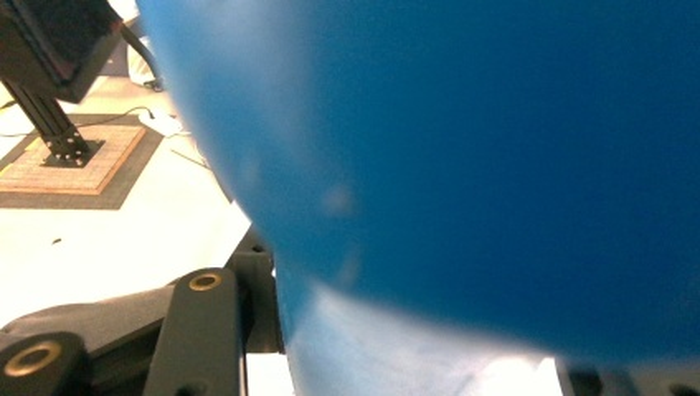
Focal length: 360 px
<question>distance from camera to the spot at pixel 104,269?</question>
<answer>Its depth is about 1200 mm.</answer>
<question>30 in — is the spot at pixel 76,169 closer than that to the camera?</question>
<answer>No</answer>
